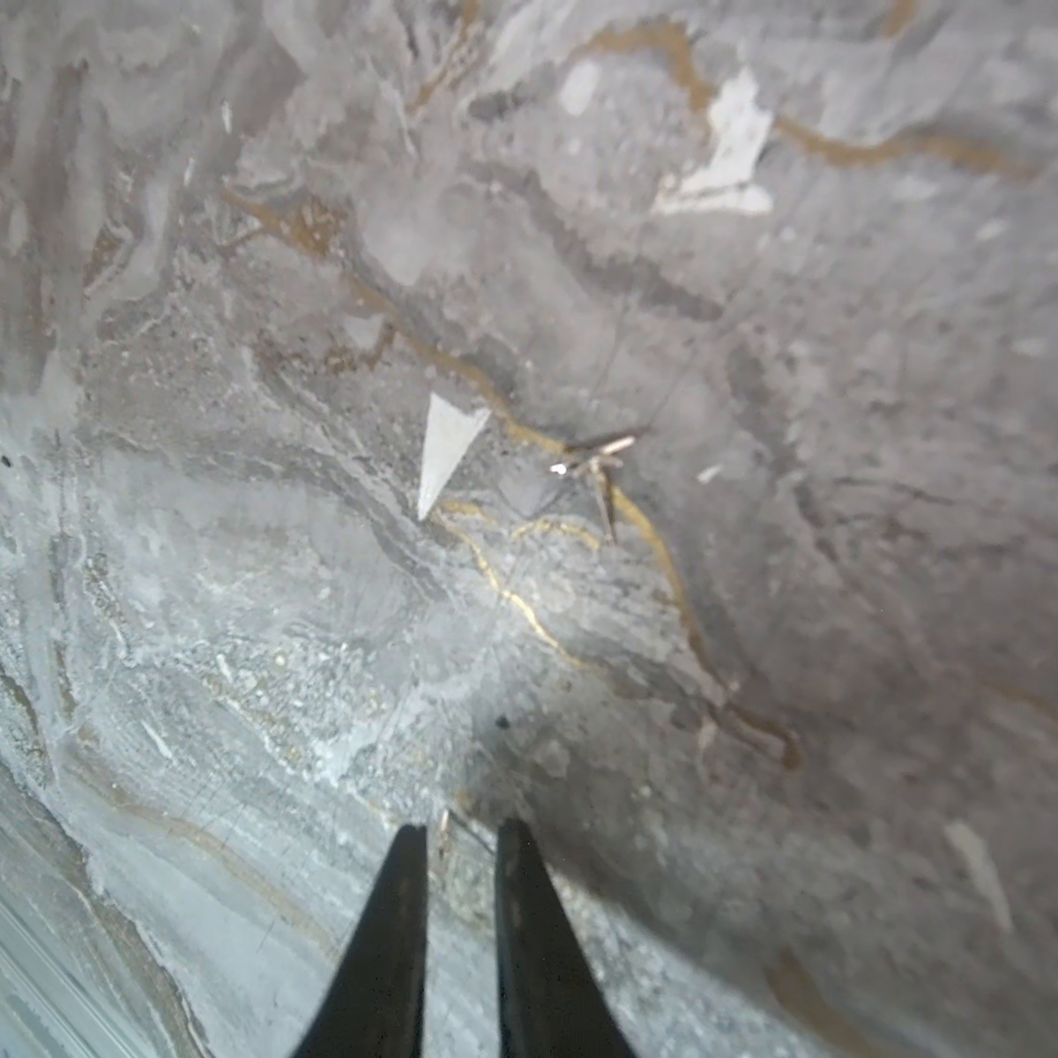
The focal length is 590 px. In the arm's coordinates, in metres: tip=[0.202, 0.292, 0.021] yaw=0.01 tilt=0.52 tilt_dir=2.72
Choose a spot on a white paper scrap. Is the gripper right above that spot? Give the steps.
White paper scrap: at (446, 448)
Where the gripper would land: (497, 818)
Offset right in the picture ~ -0.009 m
Offset up in the picture ~ 0.060 m
Picture right, in the arm's axes = (cos(yaw), sin(yaw)) = (cos(0.01), sin(0.01)) = (1.000, 0.010)
Picture up, in the arm's axes = (-sin(yaw), cos(yaw)) = (-0.010, 1.000)
Move = offset right * picture right + offset up * picture up = -0.009 * (1.000, 0.010) + 0.060 * (-0.010, 1.000) = (-0.010, 0.060) m
Goal = tip + move = (0.202, 0.292) + (-0.010, 0.060) = (0.192, 0.352) m
Distance to move = sqrt((-0.010)**2 + 0.060**2) = 0.061 m
Lined up (within 0.02 m)? 0.061 >= 0.02, so no
